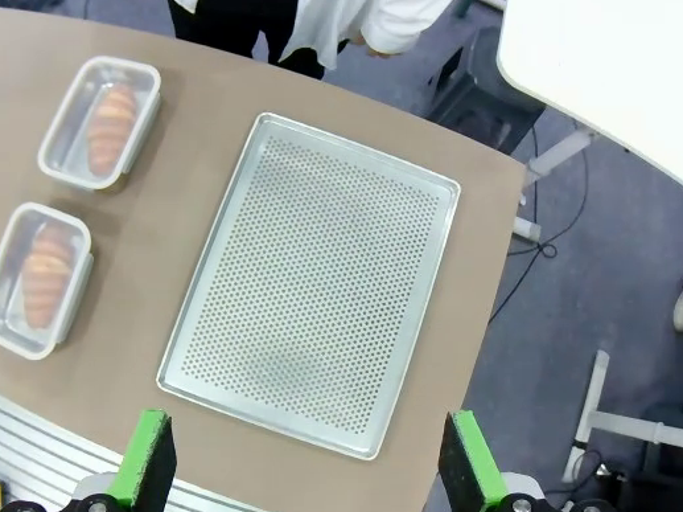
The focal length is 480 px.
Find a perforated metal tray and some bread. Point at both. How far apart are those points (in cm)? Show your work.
Perforated metal tray: at (295, 336), depth ≈ 62.6 cm
Bread: at (110, 126), depth ≈ 61.4 cm
Offset across the image ≈ 39.4 cm
Depth offset = 62.6 − 61.4 = 1.2 cm
Distance = √(offset across the image² + depth offset²) = √(39.4² + 1.2²) = 39.4 cm
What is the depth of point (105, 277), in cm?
61.9
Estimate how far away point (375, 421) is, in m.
0.618
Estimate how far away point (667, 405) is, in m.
1.584
